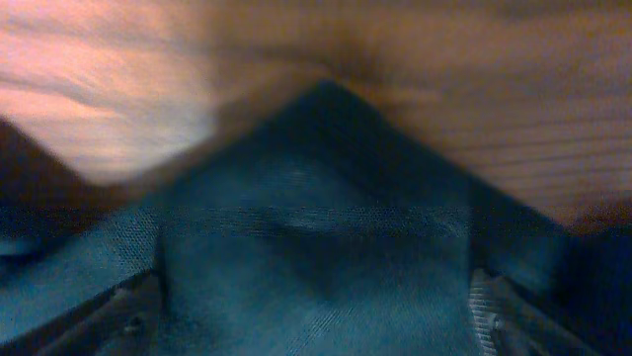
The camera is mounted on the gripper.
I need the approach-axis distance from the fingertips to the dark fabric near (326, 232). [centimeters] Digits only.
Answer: 0.8
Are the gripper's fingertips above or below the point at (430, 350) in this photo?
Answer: above
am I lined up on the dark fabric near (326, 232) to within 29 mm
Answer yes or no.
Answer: yes
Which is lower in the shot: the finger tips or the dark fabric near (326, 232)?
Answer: the finger tips
